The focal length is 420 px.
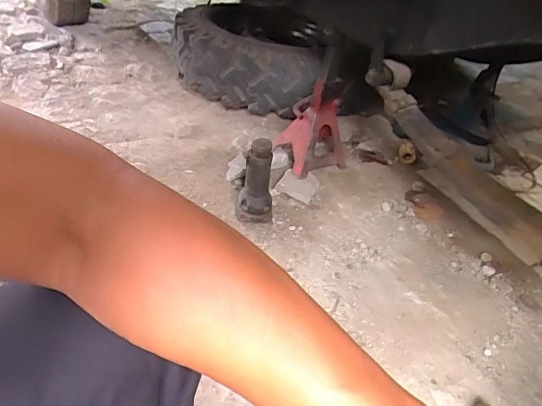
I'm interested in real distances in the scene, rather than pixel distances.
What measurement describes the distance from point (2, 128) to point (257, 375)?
16.2 centimetres

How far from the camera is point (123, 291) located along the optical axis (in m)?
0.202

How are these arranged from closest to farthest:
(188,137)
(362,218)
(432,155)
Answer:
(432,155) < (362,218) < (188,137)

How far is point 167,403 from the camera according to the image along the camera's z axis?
0.257 m

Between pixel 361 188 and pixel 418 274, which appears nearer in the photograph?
pixel 418 274

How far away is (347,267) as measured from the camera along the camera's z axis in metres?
0.924

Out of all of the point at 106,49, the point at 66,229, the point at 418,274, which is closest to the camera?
the point at 66,229

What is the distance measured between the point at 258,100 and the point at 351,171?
37.9 centimetres

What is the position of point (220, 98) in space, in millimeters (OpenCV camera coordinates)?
(-167, -346, 1395)

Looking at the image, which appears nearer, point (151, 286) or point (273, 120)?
point (151, 286)

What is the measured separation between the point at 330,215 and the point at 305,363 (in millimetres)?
852

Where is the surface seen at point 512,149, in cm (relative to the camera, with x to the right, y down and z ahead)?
(83.3, -18.5, 145.2)

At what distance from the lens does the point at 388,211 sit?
1048 mm

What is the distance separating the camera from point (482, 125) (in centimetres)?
148.1

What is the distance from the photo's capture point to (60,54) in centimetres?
157.3

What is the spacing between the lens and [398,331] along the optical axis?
800 millimetres

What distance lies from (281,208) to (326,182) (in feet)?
0.508

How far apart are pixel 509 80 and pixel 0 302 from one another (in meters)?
2.357

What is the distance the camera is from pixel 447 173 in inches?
32.26

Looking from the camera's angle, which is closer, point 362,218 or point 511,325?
point 511,325

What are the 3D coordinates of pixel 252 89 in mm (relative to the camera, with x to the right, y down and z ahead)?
(-58, -350, 1298)

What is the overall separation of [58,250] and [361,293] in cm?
74.4

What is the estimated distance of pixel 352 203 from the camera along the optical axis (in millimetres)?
1073
